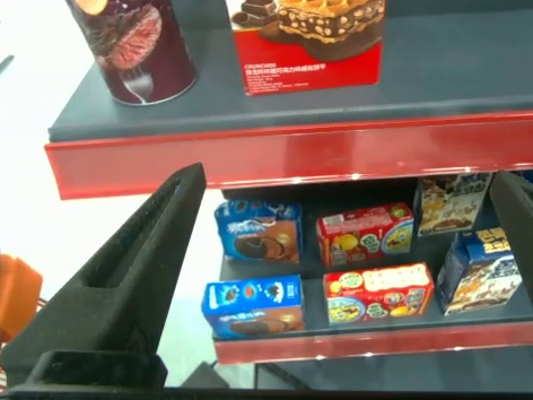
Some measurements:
Depth-wise, which is further back, the blue pack at [259, 225] or the maroon can?
the blue pack

Would the blue pack at [259, 225] make it through a 7cm-wide passage? Return a boolean.
false

How far do you reckon the maroon can at [127, 20] is from the blue pack at [259, 225] (centimetres)? Round it.
approx. 40cm

